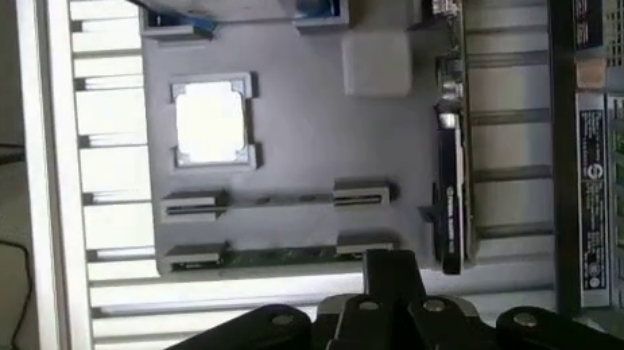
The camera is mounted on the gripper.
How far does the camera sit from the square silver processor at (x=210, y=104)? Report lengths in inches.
13.5 inches
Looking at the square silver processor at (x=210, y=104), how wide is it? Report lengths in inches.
1.8 inches
